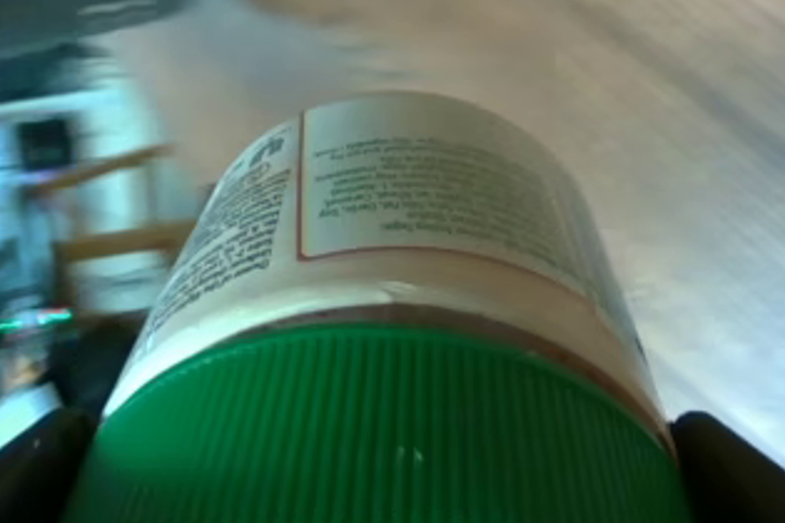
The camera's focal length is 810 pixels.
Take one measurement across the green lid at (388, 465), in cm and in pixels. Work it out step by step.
Real span: about 5.7 cm
Edge pixels: (86, 463), (674, 467)
Span in the image = sqrt((674 - 86)^2 + (467 - 463)^2) = 588 px
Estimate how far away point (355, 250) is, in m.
0.09
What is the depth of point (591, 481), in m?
0.07
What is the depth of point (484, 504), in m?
0.06
